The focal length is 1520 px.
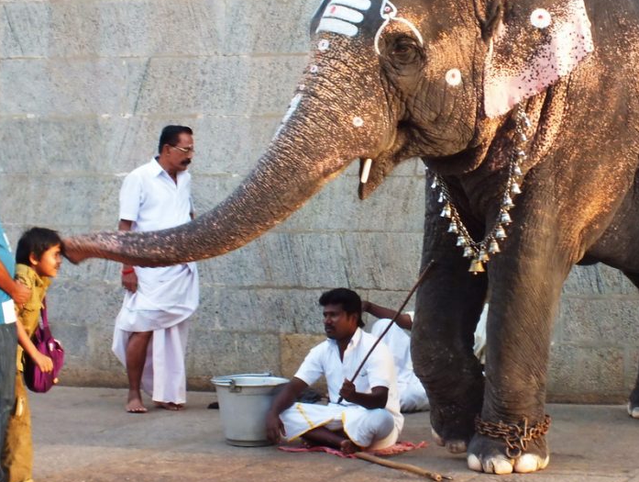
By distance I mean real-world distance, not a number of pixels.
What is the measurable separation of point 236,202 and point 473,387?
167 cm

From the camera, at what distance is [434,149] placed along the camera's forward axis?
5.80m

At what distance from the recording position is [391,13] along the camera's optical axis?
18.3 ft

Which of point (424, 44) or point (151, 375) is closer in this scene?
point (424, 44)

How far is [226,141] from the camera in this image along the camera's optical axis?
28.0ft

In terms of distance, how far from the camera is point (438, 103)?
5.70m

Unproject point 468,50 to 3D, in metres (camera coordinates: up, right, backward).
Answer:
(0.72, 0.56, -5.75)

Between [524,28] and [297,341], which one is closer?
[524,28]

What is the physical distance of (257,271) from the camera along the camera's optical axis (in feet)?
28.2

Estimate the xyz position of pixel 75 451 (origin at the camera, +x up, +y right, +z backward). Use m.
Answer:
(-0.94, -1.10, -6.91)

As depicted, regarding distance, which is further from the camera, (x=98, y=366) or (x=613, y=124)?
(x=98, y=366)

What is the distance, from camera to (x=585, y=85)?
6.05 m

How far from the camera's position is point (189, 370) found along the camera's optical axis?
8.73 m

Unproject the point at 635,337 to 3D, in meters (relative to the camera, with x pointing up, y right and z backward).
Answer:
(-0.51, 1.67, -7.99)

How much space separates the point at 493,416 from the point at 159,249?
5.44 feet

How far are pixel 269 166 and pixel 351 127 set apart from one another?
34 cm

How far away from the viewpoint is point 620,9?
20.6ft

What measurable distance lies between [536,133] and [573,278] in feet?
7.21

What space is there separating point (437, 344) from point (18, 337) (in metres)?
1.76

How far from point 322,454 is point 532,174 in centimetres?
159

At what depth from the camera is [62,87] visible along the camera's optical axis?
8.82m
